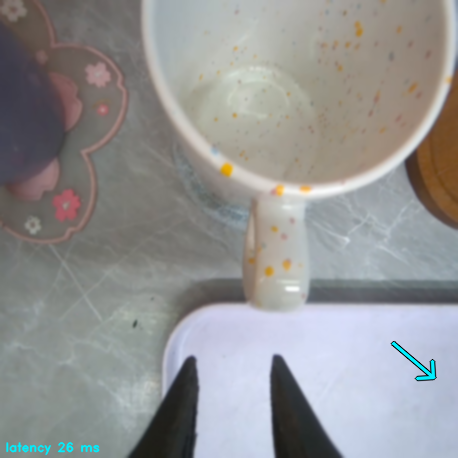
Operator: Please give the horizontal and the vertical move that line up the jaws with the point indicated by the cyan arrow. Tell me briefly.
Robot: Shift it 13.6 centimetres right and 7.7 centimetres down.
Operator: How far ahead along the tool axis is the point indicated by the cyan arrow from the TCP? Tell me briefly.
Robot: Something like 4.9 centimetres.
